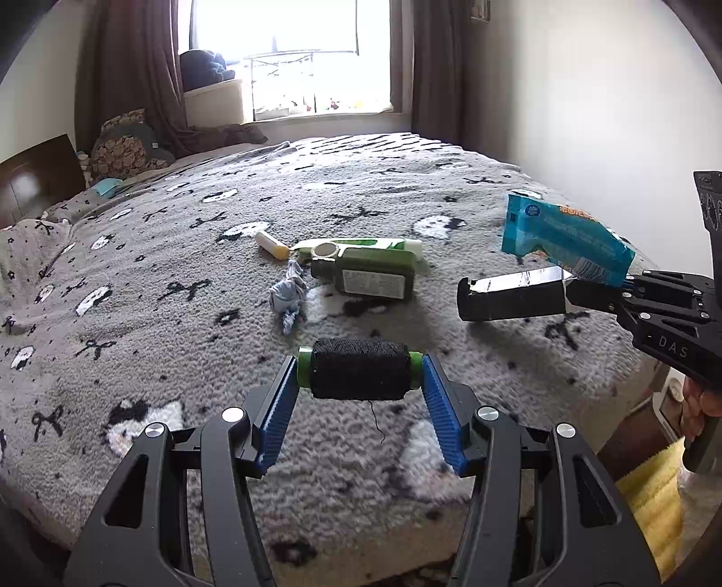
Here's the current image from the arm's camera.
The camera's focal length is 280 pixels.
Question: Set the gripper width for the dark green bottle at (x=370, y=275): how wide is it?
Answer: 4.8 centimetres

Question: What's the distance between the small tape roll at (x=326, y=250) and the bag at (x=564, y=239)?
Answer: 24.9 centimetres

Question: Taking depth into account, what's the distance between the blue-grey cloth scrap at (x=289, y=295) and the yellow-tipped stick at (x=272, y=244)?
Answer: 12.5 centimetres

Question: Distance, the grey patterned bed at (x=158, y=280) to the black foil packet at (x=510, y=298)?
Answer: 44.2 centimetres

Question: How far away does the black foil packet at (x=510, y=298) sit from the point where this was shot?
Answer: 20.3 centimetres

